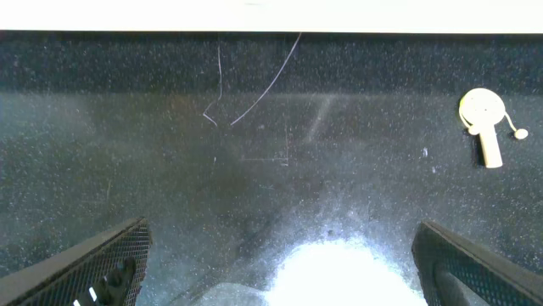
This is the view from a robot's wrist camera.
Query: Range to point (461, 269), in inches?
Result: 2.9 inches.
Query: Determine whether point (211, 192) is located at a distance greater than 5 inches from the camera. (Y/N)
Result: Y.
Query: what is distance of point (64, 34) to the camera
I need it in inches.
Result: 14.8 inches.
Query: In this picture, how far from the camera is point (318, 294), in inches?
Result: 11.9 inches.
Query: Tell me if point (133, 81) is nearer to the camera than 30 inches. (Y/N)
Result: Y.
